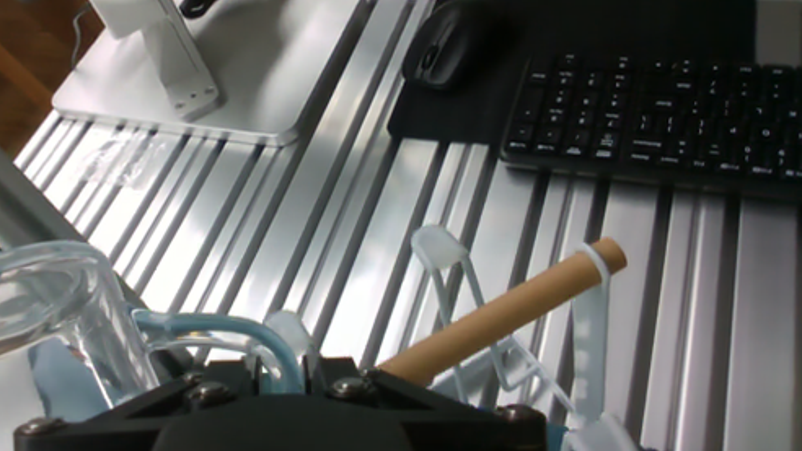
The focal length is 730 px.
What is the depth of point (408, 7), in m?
0.70
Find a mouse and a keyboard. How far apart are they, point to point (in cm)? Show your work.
Mouse: at (453, 46), depth ≈ 60.4 cm
Keyboard: at (664, 122), depth ≈ 51.0 cm
Gap across the image ≈ 14.1 cm
Depth gap = 60.4 − 51.0 = 9.4 cm
Straight-line distance = √(gap across the image² + depth gap²) = √(14.1² + 9.4²) = 16.9 cm
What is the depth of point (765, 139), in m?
0.48
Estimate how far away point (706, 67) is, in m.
0.53
